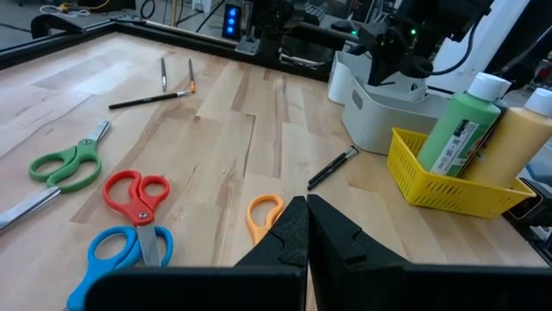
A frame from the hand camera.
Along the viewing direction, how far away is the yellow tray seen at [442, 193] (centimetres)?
33.1 cm

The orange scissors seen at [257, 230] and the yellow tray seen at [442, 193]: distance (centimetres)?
22.9 cm

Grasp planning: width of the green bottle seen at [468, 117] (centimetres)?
4.7 cm

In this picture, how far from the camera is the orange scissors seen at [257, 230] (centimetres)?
25.3 cm

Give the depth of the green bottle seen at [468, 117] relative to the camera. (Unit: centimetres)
28.9 cm

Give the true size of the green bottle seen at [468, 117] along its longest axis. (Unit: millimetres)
117 mm

